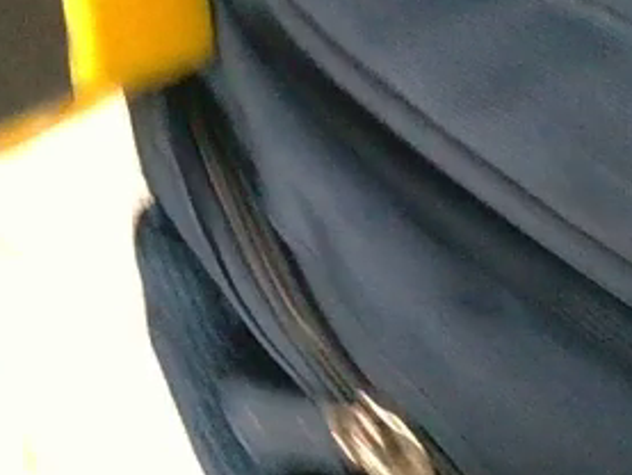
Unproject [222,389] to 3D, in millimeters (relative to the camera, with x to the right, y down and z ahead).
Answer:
(-17, 28, 164)

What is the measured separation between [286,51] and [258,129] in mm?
15

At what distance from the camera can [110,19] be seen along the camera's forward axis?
0.485ft

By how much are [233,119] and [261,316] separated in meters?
0.037

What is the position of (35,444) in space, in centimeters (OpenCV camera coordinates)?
(-8.8, 6.5, 28.8)

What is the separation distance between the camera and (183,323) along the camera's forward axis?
0.167m

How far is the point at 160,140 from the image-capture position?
0.167m

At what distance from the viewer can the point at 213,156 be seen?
168 millimetres

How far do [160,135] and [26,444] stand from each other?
161 mm

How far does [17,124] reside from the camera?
136 mm

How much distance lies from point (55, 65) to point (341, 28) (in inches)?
1.78

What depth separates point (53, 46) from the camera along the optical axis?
0.461ft

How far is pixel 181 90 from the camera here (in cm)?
17.6

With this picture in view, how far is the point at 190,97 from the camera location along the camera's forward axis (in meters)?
0.175

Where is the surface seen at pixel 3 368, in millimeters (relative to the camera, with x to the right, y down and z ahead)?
(-102, 43, 303)

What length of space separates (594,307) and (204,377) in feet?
0.246

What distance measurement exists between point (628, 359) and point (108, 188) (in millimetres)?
201

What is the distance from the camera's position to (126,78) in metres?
0.152
